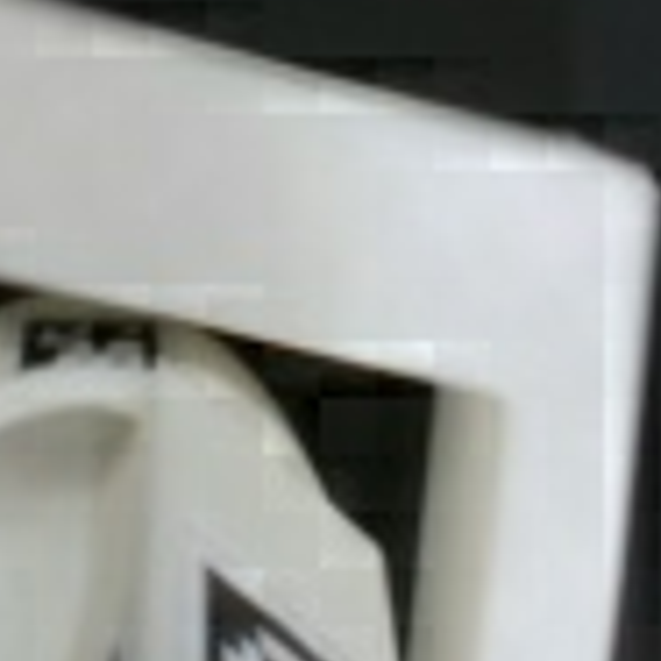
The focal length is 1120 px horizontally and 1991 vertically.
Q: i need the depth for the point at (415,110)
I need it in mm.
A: 157mm, roughly.
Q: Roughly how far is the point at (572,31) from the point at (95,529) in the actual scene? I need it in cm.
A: roughly 9.1cm
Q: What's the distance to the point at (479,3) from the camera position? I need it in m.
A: Depth: 0.187m.
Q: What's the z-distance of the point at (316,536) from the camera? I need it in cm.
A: About 15.1cm.
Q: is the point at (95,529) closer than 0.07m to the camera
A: No.
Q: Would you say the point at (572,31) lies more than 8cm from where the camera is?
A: Yes.
